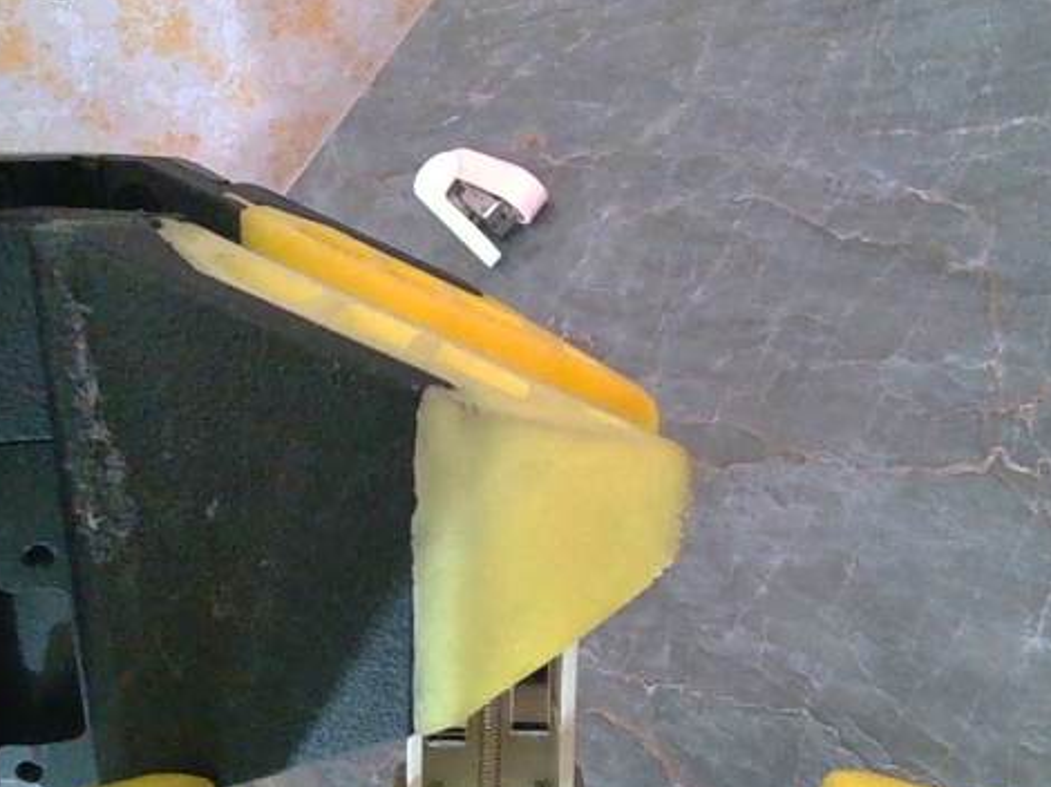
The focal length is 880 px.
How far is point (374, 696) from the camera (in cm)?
8.4
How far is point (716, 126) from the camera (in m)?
0.355
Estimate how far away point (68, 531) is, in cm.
7.9
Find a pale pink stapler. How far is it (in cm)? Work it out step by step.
Location: (479, 195)
Opposite edges: (447, 226), (509, 164)
Apparent span = sqrt((509 - 447)^2 + (226 - 164)^2) = 88 px
Real span: about 3.8 cm
Depth = focal length * real span / apparent span = 880 * 3.8 / 88 = 38.0 cm
